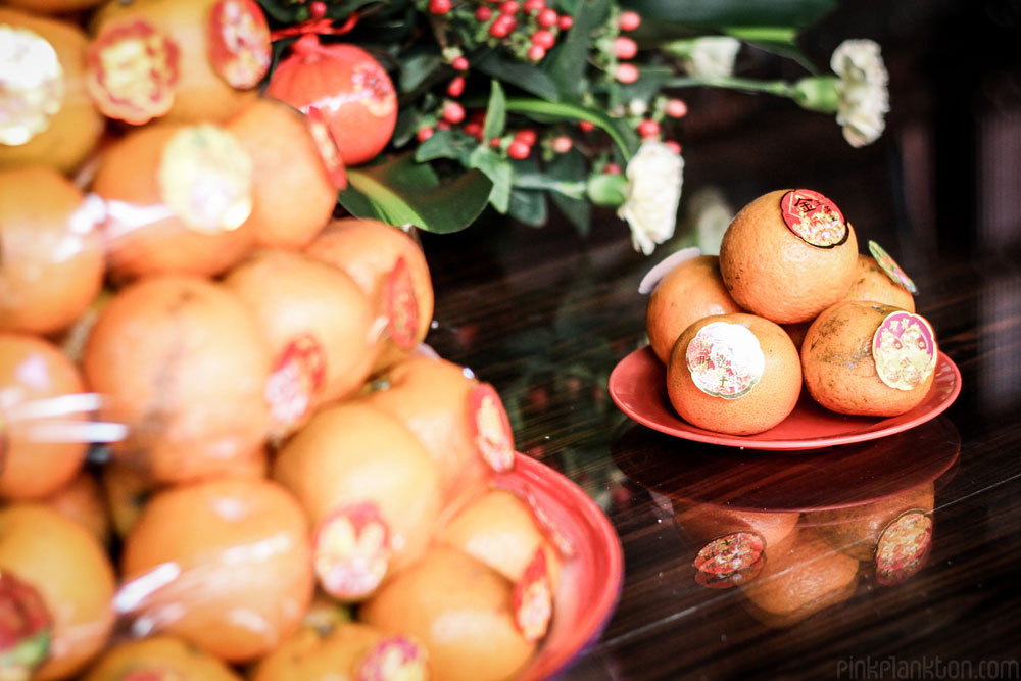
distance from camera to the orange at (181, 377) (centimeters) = 48.0
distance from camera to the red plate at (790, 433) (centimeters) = 71.1
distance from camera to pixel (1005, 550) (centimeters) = 62.6
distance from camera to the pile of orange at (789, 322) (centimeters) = 73.6
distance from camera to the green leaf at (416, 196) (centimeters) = 83.3
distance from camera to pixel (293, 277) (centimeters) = 51.1
